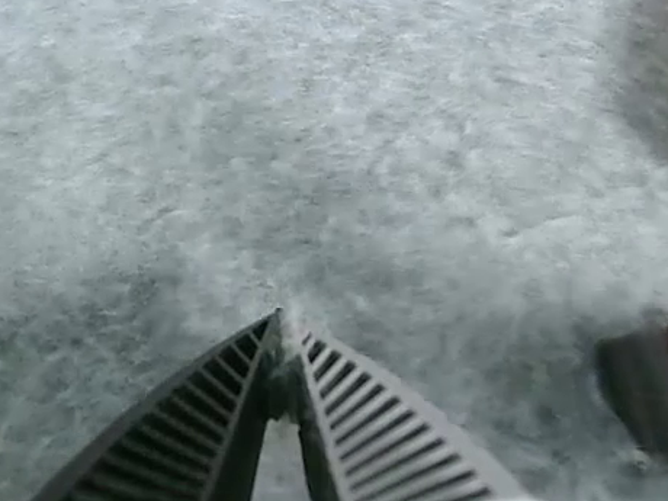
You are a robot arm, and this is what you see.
Find the real distance, not the image one, between point [385, 307] and point [80, 265]. Use inches.
Answer:
3.3
Depth estimate for point [385, 307], please. Use inches.
Answer:
7.2
From where the camera stands, is point [259, 99] or point [80, 265] closer?
Answer:
point [80, 265]
For this image, determine the depth of point [501, 182]. Use inches.
Answer:
8.0
Can you tell how far point [453, 228] is from the camera (inches)?
Answer:
7.7
Given point [459, 495] and point [182, 190], return the one closer to the camera.
Answer:
point [459, 495]
